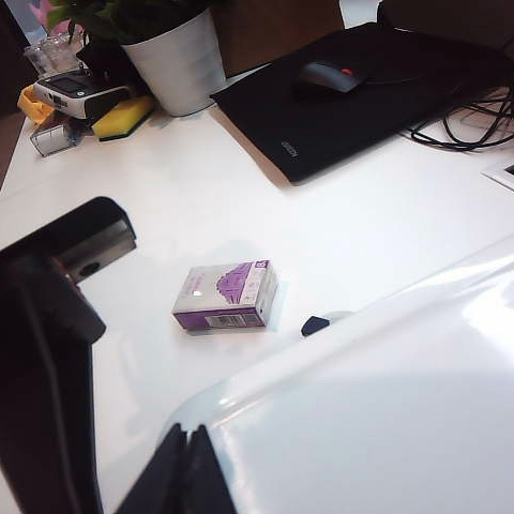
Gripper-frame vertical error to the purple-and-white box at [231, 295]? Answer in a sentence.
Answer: In gripper coordinates, the vertical correction needed to align with the purple-and-white box at [231, 295] is 0.147 m down.
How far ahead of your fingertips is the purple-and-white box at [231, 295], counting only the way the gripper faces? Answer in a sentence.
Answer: Along the tool axis, the purple-and-white box sits beyond the tool tip by 0.250 m.
